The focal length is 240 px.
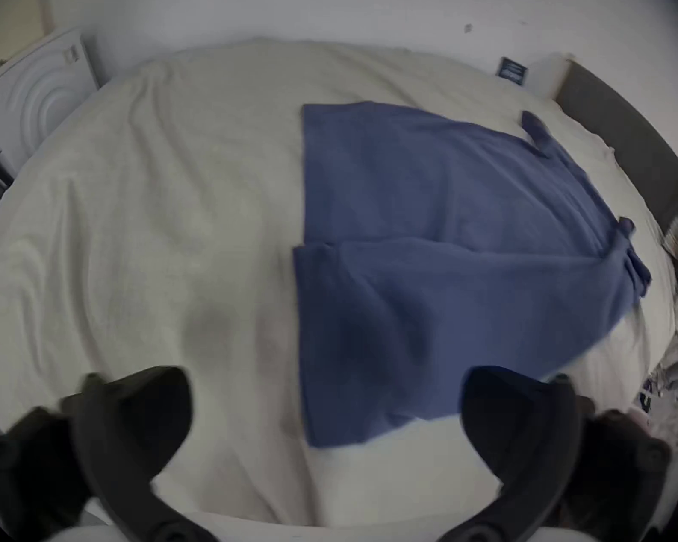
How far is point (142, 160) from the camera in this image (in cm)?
19.9

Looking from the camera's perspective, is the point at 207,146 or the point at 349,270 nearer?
the point at 349,270

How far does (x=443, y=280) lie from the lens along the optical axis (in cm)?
18.7

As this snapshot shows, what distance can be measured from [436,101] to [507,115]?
0.216m

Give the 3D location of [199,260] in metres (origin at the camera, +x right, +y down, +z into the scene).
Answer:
(-0.107, -0.007, 0.168)

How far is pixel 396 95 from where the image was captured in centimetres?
31.7

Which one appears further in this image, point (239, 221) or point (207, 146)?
point (207, 146)

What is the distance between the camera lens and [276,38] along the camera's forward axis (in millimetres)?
465

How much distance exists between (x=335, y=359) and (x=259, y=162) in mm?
191

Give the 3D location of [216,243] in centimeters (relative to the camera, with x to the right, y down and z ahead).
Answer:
(-9.7, -2.0, 17.5)

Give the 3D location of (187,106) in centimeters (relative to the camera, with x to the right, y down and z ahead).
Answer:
(-21.7, -23.4, 25.0)

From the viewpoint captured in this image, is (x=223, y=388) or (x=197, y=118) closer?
(x=223, y=388)

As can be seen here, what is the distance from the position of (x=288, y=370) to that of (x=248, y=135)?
0.793 ft

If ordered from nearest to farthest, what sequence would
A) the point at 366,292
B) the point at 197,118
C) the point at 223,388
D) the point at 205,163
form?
the point at 223,388
the point at 366,292
the point at 205,163
the point at 197,118

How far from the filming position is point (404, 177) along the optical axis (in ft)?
0.746

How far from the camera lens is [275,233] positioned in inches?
7.31

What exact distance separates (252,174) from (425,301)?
189 millimetres

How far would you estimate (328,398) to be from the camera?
0.143 metres

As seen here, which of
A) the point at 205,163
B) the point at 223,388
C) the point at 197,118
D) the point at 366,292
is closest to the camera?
the point at 223,388

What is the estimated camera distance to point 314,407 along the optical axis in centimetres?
13.9

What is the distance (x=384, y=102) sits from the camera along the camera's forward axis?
29.8cm

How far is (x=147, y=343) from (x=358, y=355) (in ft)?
0.498

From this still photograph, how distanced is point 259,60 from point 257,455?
61.1 cm
